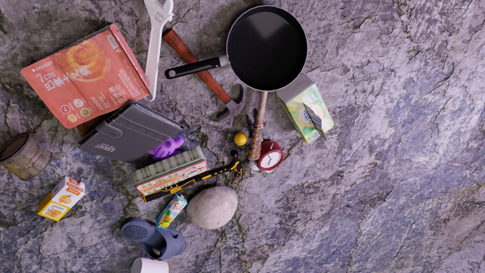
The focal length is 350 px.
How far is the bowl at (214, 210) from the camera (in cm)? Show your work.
Edge pixels: (186, 207), (236, 207)
Real size across the line of sight ≈ 16.6 cm
Size in pixels = 236 − 186 = 50 px
Depth = focal length × real size ÷ size in pixels = 350 × 16.6 ÷ 50 = 116.2 cm
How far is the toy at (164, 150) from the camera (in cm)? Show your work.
Edge pixels: (148, 153), (184, 139)
Real size across the line of sight ≈ 10.6 cm
Size in pixels = √((184 − 148)² + (153 − 139)²) = 39 px
Depth = focal length × real size ÷ size in pixels = 350 × 10.6 ÷ 39 = 95.1 cm
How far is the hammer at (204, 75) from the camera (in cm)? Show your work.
Edge pixels: (170, 28), (230, 116)
Real size across the line of sight ≈ 27.5 cm
Size in pixels = √((230 − 170)² + (116 − 28)²) = 107 px
Depth = focal length × real size ÷ size in pixels = 350 × 27.5 ÷ 107 = 90.0 cm
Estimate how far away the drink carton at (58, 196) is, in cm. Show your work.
Edge pixels: (78, 181), (44, 216)
Real size across the line of sight ≈ 13.3 cm
Size in pixels = √((78 − 44)² + (216 − 181)²) = 49 px
Depth = focal length × real size ÷ size in pixels = 350 × 13.3 ÷ 49 = 95.0 cm
